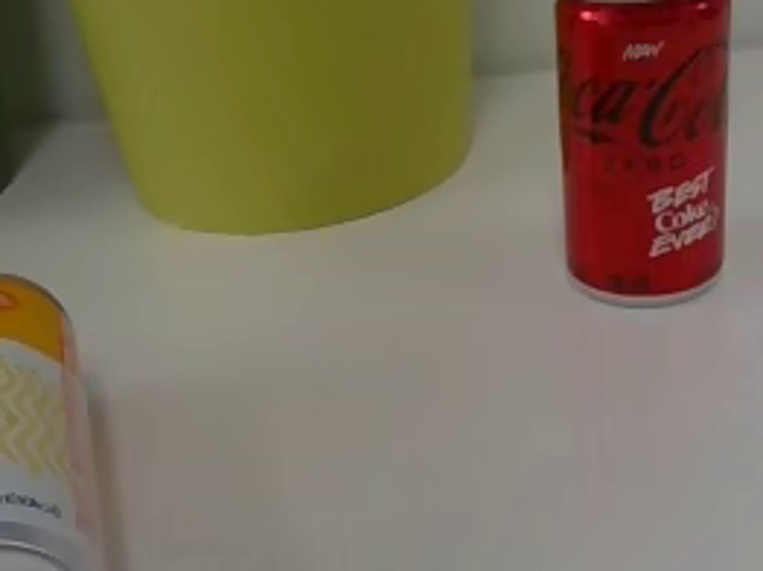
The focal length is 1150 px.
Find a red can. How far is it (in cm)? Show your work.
Position in the image: (642, 68)
Edge pixels: (560, 126), (723, 126)
Size in pixels = 723 - 560 = 163 px
True size ~ 4.9 cm
Distance from the camera = focal length * true size / size in pixels = 1150 * 4.9 / 163 = 34.6 cm
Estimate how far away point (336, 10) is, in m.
0.43
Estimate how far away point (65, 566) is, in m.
0.25
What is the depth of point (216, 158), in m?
0.46
